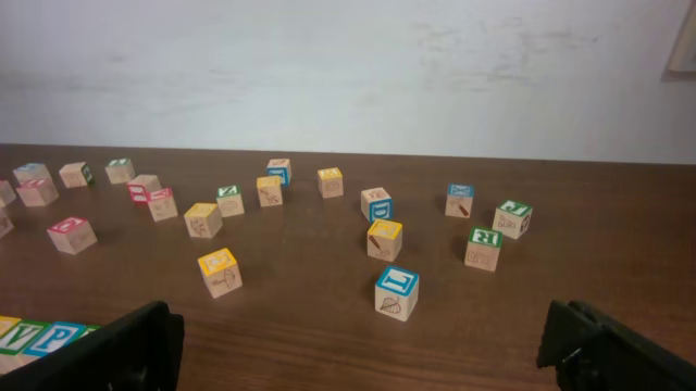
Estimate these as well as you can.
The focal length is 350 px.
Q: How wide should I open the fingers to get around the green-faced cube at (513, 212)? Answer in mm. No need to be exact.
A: About 42 mm.
